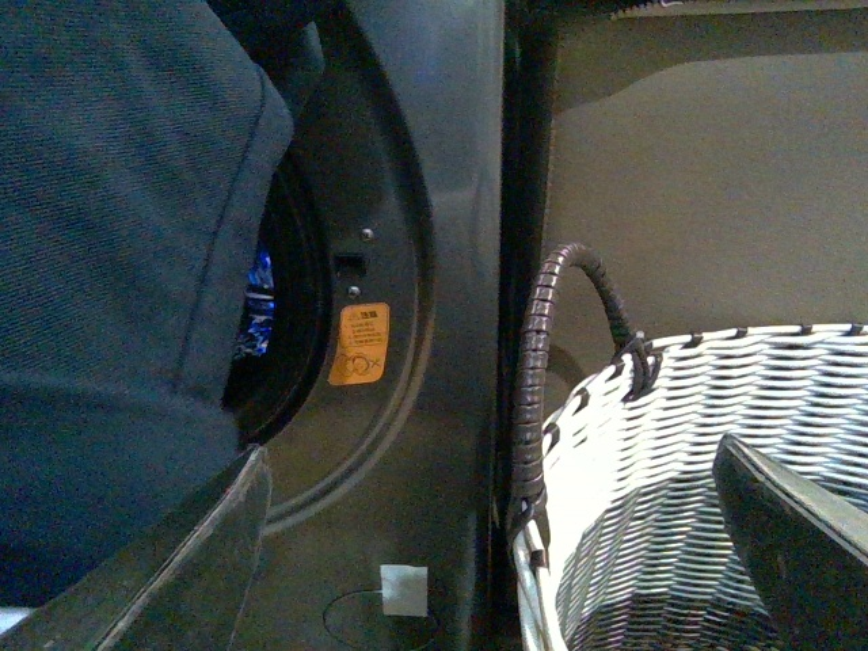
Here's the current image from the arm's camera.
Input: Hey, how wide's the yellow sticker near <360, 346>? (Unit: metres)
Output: 0.034 m
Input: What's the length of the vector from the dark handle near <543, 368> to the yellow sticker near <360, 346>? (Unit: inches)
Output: 7.0 in
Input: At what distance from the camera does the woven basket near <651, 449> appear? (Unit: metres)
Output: 0.361 m
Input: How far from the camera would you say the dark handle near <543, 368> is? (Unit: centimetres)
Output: 20.0 cm
